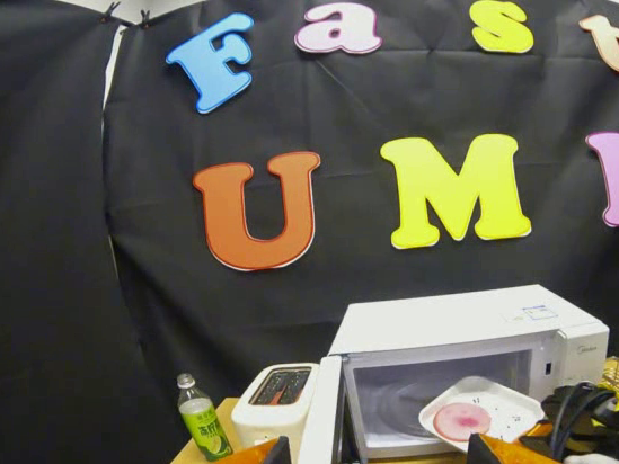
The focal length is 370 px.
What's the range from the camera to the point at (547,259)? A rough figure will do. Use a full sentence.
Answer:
The point at (547,259) lies at roughly 72 cm from the camera.
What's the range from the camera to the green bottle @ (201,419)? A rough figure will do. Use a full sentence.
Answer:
The green bottle @ (201,419) lies at roughly 47 cm from the camera.
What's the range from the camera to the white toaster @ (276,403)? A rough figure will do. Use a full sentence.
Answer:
The white toaster @ (276,403) lies at roughly 46 cm from the camera.
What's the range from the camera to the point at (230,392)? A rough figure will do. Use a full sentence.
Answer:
The point at (230,392) lies at roughly 82 cm from the camera.
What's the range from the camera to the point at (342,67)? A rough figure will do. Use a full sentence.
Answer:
The point at (342,67) lies at roughly 82 cm from the camera.
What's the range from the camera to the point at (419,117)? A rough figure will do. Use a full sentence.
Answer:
The point at (419,117) lies at roughly 79 cm from the camera.
